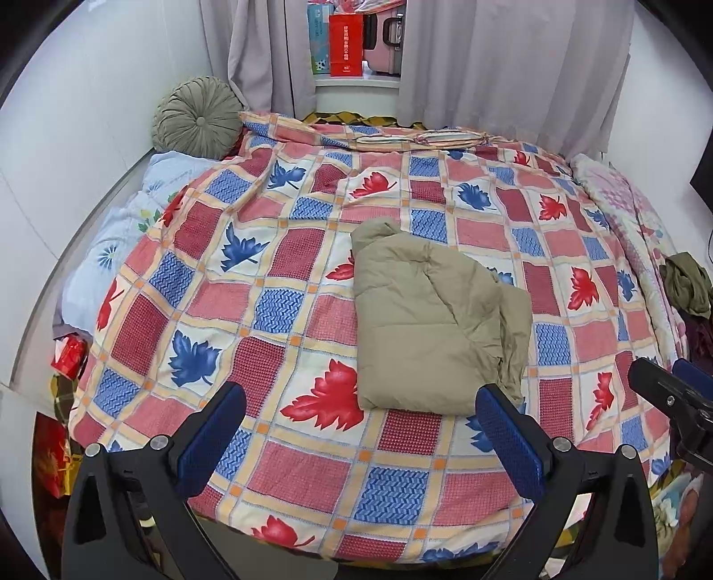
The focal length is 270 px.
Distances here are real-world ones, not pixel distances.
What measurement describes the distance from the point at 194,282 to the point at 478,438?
662 mm

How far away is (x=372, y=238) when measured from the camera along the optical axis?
1.695 ft

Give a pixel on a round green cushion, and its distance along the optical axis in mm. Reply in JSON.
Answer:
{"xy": [198, 118], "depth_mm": 689}

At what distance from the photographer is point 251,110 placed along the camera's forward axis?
81.6 cm

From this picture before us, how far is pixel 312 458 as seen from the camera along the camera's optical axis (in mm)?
390

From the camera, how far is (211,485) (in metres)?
0.34

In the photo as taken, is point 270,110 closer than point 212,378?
No

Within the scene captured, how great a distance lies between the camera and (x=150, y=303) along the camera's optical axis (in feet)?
1.48

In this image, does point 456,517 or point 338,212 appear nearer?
point 456,517

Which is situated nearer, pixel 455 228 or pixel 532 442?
pixel 532 442

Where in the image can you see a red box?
(346, 45)

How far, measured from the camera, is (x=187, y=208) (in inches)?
22.36

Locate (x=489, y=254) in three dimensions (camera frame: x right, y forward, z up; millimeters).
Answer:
(329, 632, 129)

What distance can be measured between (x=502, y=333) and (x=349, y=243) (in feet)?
1.26

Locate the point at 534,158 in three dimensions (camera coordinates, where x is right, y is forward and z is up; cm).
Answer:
(72.0, 84.6, 60.3)

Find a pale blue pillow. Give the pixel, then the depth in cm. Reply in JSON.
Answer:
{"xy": [134, 223], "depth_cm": 51.3}

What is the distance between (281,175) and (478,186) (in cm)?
59.1

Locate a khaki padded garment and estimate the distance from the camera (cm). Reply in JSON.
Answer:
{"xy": [428, 321], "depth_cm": 41.0}

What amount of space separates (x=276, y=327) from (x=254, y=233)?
268 mm

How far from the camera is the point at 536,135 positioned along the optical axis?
0.88m

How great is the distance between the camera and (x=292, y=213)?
649mm
